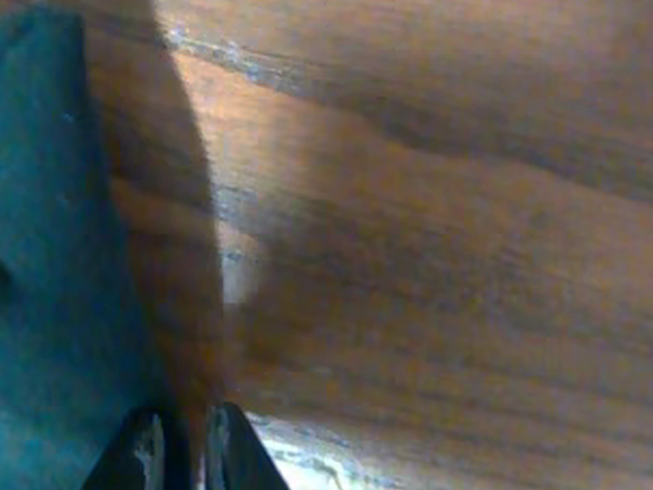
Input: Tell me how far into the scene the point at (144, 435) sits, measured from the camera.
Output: 3.1in
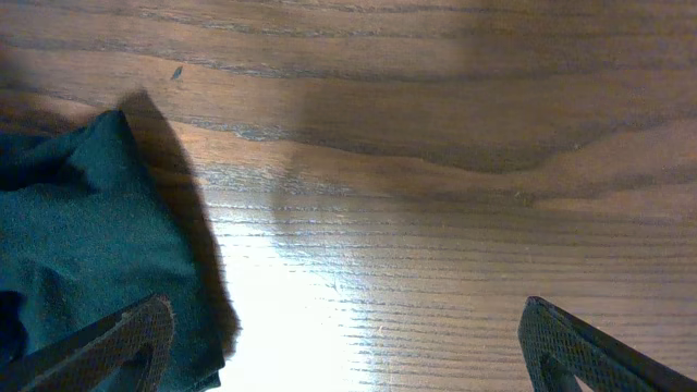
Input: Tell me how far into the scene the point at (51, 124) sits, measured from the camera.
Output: 5.8in
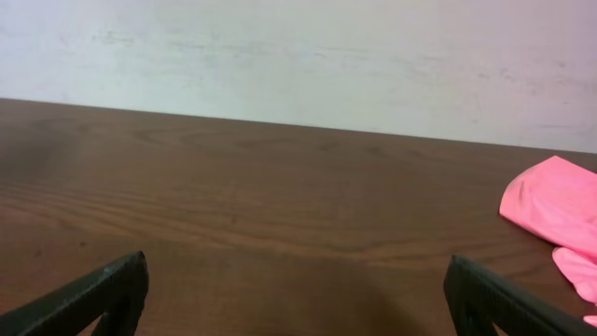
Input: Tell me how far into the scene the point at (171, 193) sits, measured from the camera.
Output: 15.7in
